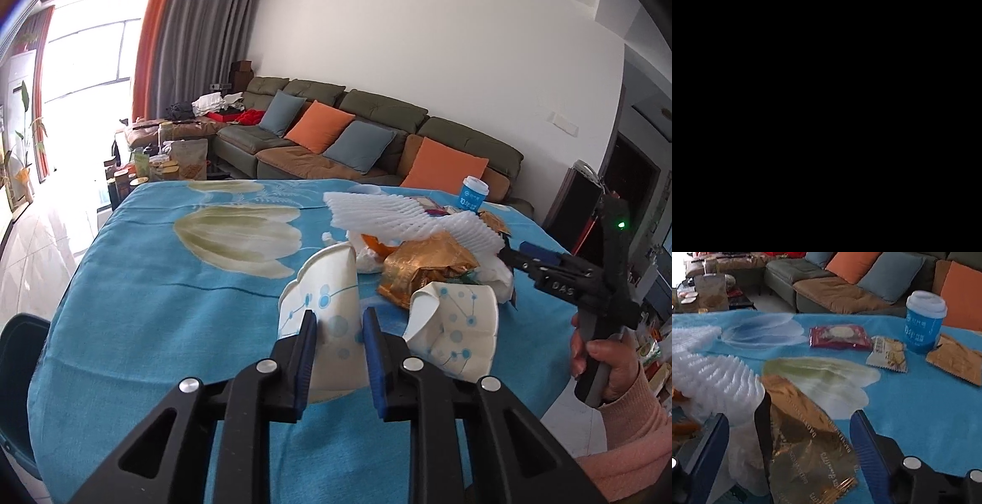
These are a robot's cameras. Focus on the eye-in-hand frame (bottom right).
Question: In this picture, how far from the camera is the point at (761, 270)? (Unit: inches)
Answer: ~86.0 inches

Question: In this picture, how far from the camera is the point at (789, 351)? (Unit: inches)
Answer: ~11.8 inches

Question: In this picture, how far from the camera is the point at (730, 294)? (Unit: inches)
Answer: ~50.2 inches

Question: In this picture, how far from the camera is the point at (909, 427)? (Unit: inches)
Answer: ~8.5 inches

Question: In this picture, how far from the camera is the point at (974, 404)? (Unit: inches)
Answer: ~9.5 inches

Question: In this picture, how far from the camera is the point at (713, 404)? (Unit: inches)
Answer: ~5.1 inches

